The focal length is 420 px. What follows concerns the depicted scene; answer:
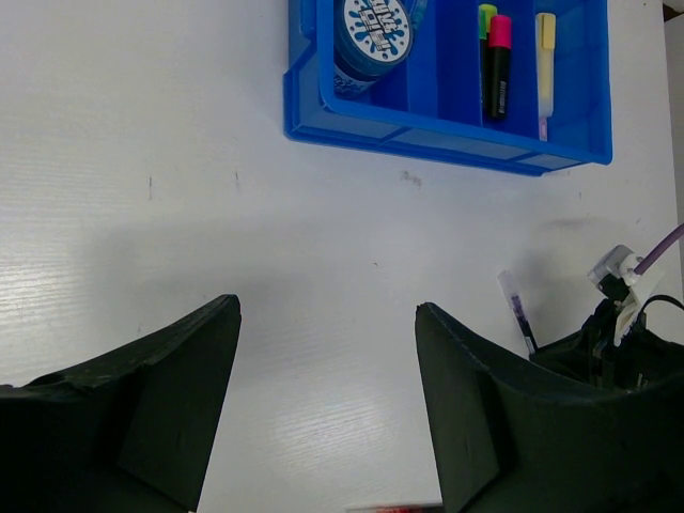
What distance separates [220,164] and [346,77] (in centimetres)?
12.1

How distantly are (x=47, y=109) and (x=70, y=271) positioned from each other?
10.8cm

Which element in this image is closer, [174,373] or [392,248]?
[174,373]

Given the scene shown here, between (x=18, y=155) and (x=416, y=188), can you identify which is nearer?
(x=18, y=155)

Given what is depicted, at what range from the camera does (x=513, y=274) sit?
1.597ft

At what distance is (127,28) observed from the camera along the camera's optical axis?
0.298 meters

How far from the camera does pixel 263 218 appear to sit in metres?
0.343

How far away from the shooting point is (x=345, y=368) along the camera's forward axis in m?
0.375

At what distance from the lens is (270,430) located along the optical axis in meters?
0.341

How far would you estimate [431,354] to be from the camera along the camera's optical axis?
120 mm

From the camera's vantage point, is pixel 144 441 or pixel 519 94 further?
pixel 519 94

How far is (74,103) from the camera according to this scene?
28.1 centimetres

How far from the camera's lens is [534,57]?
0.425 metres

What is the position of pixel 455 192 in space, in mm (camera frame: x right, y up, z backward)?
(121, 72, -447)

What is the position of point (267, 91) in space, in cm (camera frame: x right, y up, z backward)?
(-6.2, 14.0, -34.8)

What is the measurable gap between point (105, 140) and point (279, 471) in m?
0.286

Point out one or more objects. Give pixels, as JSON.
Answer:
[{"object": "tray", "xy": [428, 139]}]

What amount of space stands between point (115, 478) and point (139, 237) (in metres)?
0.255
